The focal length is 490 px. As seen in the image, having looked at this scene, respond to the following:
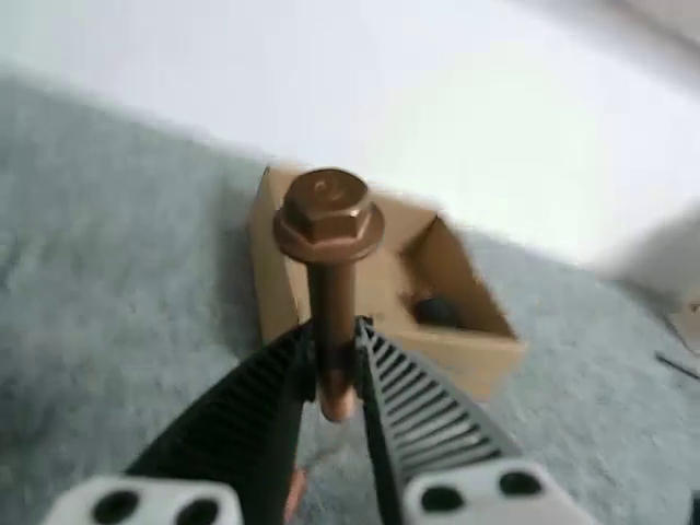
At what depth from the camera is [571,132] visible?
470 mm

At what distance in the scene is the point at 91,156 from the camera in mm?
353

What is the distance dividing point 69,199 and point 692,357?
591mm

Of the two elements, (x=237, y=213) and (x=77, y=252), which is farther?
(x=237, y=213)

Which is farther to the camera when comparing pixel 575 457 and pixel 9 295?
pixel 575 457

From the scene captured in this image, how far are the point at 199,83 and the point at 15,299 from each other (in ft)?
0.78

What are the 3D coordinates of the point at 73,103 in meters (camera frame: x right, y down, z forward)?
(-0.223, -0.129, 0.399)

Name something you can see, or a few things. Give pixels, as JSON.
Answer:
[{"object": "copper bolt", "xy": [329, 224]}]

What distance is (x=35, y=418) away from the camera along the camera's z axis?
7.88 inches

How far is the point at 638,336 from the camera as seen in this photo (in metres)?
0.50

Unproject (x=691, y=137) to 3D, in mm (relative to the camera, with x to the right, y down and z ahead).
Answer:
(337, -125, 487)

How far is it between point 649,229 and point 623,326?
12.7 cm

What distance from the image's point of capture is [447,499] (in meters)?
0.07

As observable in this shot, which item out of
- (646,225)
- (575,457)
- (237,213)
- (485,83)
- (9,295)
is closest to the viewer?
(9,295)

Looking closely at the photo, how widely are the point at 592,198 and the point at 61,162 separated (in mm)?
484

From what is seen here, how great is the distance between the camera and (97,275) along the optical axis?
0.27 metres

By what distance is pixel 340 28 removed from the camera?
39.3 centimetres

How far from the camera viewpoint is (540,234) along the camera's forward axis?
539 millimetres
